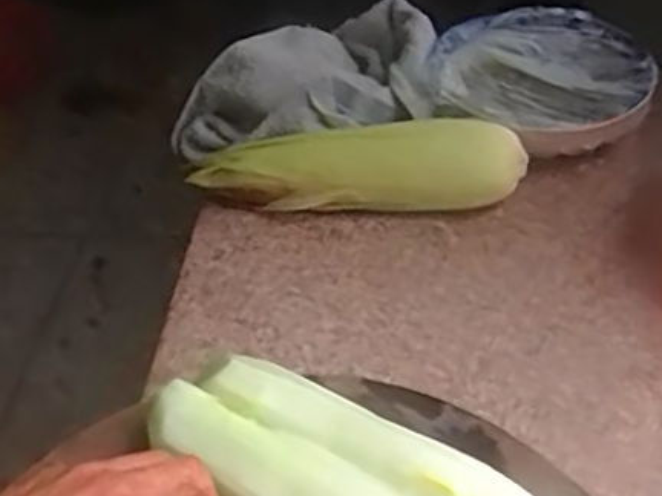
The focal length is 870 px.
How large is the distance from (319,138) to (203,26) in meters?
1.50

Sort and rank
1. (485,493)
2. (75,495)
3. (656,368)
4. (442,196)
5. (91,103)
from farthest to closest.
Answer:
(91,103) > (442,196) > (656,368) > (485,493) > (75,495)

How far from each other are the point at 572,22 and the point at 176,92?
137.1 centimetres

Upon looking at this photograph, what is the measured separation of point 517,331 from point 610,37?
30.5 centimetres

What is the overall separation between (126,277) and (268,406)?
4.196 feet

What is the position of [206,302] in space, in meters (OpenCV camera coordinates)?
(-0.088, 0.038, 0.611)

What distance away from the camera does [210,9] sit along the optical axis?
6.737 ft

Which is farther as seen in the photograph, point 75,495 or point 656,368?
point 656,368

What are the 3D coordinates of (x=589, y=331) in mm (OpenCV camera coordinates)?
(168, 54, 581)

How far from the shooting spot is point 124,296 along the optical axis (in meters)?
1.66

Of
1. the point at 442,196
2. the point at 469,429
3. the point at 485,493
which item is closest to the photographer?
the point at 485,493

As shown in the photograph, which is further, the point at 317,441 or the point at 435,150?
the point at 435,150

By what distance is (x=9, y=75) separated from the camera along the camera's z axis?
2136 millimetres

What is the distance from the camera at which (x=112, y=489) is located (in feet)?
1.23

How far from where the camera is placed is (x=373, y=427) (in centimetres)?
45.7

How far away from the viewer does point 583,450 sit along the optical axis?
0.52m

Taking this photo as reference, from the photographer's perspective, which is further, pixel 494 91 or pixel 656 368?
pixel 494 91

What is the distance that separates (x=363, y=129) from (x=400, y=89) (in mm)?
67

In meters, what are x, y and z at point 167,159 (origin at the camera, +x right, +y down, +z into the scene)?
(-0.361, -0.196, 1.912)

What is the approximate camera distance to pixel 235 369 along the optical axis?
480 millimetres

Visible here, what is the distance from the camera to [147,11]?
2129 mm

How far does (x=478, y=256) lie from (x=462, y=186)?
0.174 feet

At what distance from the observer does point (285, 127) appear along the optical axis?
2.201 ft
